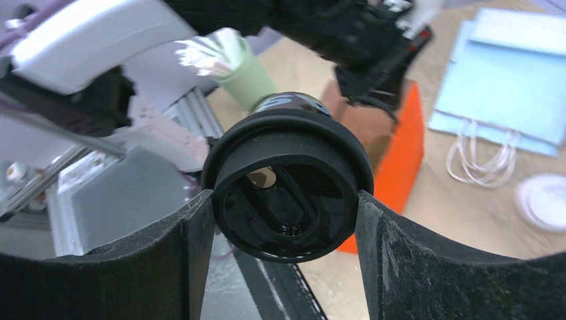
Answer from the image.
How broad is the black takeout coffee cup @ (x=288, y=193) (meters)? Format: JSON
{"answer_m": 0.083}

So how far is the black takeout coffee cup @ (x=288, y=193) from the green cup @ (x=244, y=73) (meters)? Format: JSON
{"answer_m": 0.526}

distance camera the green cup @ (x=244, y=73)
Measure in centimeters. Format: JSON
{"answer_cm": 61.8}

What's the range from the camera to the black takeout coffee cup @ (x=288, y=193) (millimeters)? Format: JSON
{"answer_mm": 144}

